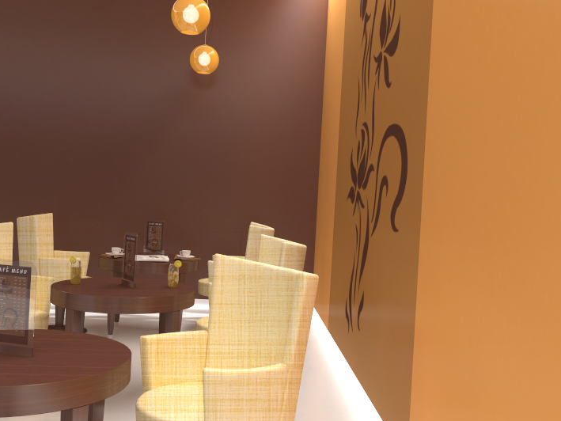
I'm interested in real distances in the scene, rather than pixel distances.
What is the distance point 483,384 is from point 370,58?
2986mm

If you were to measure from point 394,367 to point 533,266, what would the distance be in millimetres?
1780

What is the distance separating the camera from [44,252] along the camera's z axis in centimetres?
637

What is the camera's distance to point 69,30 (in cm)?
745

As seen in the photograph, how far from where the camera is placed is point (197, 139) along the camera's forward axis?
25.3 ft

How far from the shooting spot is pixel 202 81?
25.3 ft

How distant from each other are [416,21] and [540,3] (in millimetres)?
1553

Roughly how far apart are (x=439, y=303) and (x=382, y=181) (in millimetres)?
1430

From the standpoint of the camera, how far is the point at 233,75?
25.4 feet

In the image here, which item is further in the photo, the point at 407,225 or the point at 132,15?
the point at 132,15

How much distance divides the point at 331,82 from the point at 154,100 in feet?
6.51

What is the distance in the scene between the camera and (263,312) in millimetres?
3059

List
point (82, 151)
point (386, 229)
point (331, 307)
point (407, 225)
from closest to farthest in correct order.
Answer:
point (407, 225) → point (386, 229) → point (331, 307) → point (82, 151)

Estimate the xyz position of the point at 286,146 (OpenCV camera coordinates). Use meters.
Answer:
(0.07, -0.72, 7.80)

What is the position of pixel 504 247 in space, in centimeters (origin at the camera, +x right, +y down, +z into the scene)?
(70, 11, 218)

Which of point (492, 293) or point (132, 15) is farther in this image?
point (132, 15)

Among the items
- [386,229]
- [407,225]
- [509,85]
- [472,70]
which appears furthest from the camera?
[386,229]

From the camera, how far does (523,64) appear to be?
2102mm

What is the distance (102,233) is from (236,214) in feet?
4.82

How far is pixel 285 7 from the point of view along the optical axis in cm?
776

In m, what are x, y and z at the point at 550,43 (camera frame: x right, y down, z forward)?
(0.74, -0.46, 1.92)

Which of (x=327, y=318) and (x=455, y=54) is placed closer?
(x=455, y=54)

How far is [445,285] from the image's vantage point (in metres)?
2.79
